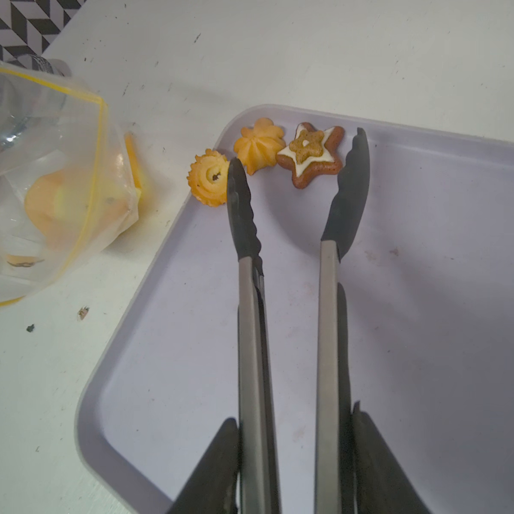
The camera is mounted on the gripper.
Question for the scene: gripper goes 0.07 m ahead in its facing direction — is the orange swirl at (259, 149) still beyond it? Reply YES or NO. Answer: YES
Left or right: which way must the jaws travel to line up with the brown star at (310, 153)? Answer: right
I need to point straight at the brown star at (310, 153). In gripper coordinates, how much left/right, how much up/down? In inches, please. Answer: 1.1 in right; 2.4 in up
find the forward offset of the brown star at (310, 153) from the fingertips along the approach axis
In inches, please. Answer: 6.2 in
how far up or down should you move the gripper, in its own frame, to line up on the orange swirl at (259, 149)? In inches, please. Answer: 2.5 in up
